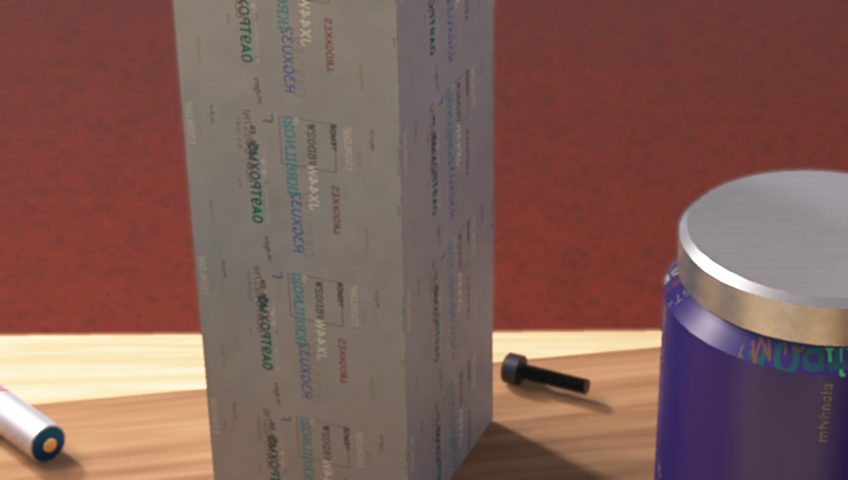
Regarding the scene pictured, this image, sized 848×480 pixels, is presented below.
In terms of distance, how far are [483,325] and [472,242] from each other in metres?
0.038

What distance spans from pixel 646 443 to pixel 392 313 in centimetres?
12.9

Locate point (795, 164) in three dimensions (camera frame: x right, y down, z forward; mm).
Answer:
(578, -117, 2820)

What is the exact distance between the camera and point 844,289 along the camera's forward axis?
464mm

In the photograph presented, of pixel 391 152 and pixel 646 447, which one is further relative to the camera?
pixel 646 447

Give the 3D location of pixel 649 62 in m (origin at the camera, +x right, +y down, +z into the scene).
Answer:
(0.397, -0.313, 3.196)

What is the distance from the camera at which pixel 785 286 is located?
466 mm

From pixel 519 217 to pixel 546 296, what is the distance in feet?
0.779

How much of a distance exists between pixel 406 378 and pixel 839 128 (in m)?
2.488

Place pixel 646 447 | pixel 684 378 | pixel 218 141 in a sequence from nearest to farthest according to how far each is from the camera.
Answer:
pixel 684 378 → pixel 218 141 → pixel 646 447

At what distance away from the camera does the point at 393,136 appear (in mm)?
515

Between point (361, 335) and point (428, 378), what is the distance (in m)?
0.032

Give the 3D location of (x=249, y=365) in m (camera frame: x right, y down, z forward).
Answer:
(-0.055, 0.040, 0.574)

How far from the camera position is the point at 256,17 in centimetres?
51.5

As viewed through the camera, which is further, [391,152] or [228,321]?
[228,321]

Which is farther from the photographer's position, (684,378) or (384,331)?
(384,331)

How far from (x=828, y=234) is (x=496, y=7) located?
9.813 feet

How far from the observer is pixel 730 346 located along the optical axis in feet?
1.562

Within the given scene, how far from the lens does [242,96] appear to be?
0.529 metres

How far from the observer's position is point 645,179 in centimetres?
278.2

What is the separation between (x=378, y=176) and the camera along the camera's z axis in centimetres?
52.3

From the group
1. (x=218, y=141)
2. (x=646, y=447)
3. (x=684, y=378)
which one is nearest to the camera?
(x=684, y=378)

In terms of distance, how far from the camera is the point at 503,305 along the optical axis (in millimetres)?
2447
